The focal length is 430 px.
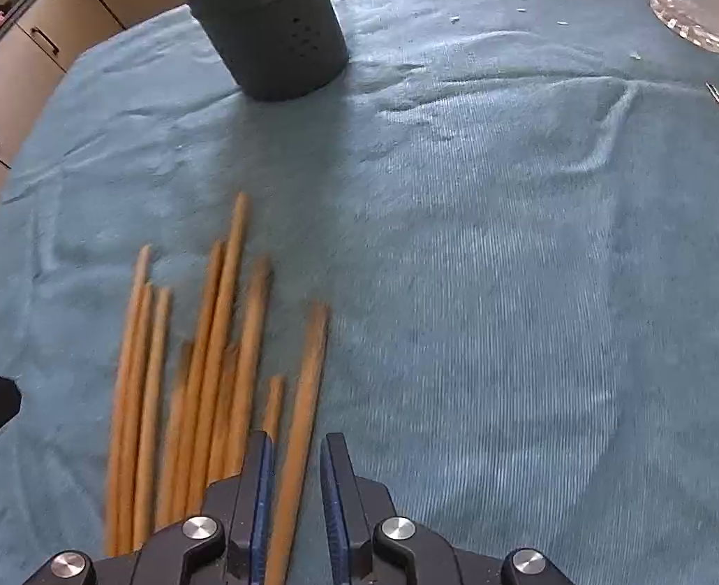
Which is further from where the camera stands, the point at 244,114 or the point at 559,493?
the point at 244,114

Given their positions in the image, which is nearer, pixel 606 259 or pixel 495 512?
pixel 495 512

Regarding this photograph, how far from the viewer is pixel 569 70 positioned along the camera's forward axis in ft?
0.68

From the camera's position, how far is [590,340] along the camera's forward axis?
15.0cm

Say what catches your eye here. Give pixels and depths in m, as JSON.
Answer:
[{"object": "chopsticks", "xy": [214, 354], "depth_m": 0.173}, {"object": "holder", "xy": [277, 33], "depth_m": 0.196}]

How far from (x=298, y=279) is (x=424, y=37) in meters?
0.18

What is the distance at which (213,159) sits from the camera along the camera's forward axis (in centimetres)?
23.2

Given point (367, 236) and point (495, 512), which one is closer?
point (495, 512)

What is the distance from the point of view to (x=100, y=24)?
1057 mm

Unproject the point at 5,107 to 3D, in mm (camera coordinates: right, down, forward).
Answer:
(-880, -522, 751)

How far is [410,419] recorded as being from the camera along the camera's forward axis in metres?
0.15

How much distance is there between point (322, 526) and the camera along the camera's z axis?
14.1 centimetres

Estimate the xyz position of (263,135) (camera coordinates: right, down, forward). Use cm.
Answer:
(-5.2, -9.0, 23.0)

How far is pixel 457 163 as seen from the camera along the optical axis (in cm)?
19.4

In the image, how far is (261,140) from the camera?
0.23m

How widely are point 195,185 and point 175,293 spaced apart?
0.07 meters

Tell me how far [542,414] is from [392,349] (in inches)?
2.48

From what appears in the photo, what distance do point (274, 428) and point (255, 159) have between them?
144 mm
